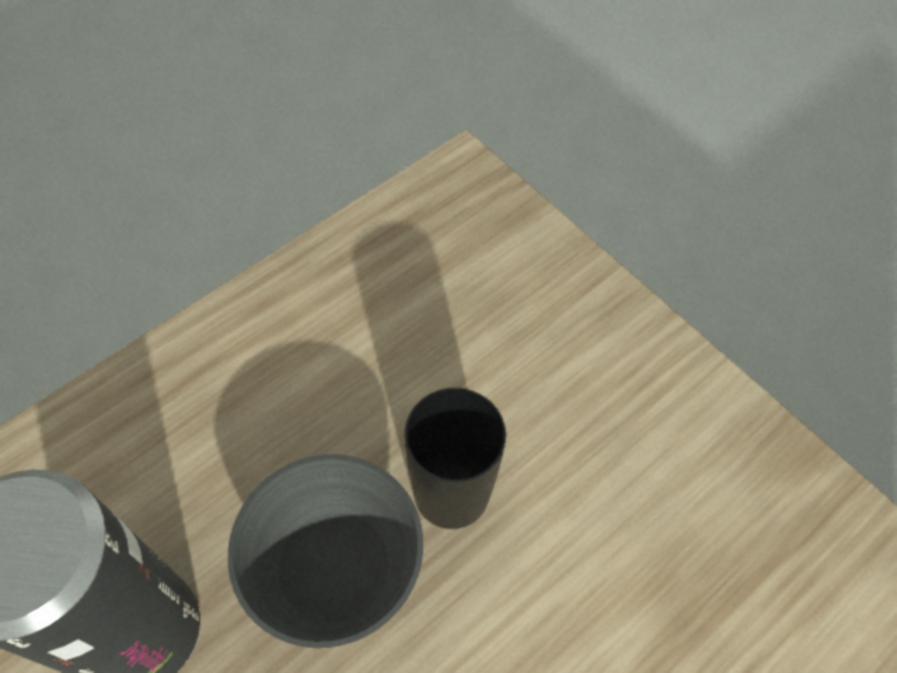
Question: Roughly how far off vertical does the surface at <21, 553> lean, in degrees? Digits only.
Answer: 90

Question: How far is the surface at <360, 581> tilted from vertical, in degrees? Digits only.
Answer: 90

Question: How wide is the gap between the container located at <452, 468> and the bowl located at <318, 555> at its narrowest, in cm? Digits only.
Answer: 0.5

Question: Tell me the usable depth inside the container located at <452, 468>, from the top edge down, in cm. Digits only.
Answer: 6.4

